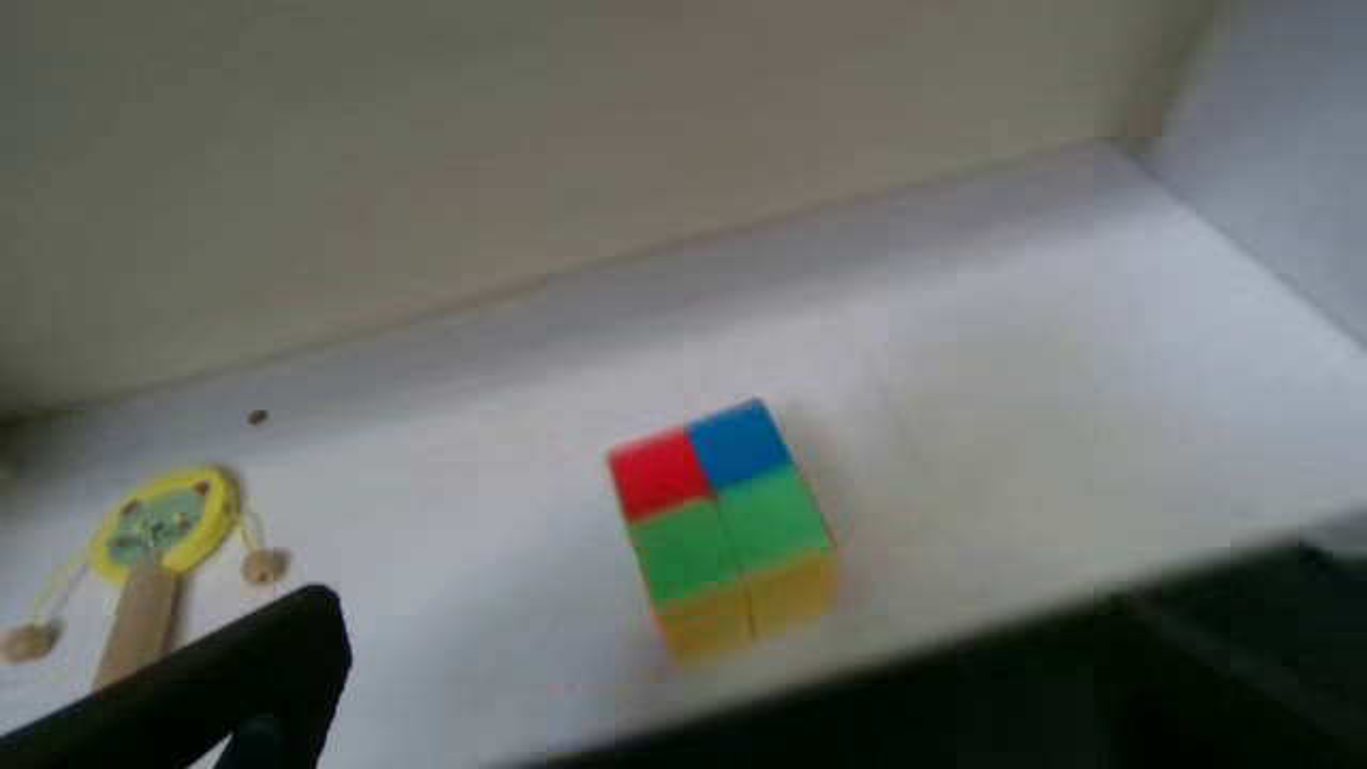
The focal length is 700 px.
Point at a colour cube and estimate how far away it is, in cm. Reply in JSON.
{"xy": [725, 524], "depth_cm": 19.1}
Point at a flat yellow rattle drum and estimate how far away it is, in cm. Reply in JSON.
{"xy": [150, 543], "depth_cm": 26.1}
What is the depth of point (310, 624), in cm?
8.2
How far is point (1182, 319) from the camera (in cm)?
27.8
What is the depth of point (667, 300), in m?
0.319
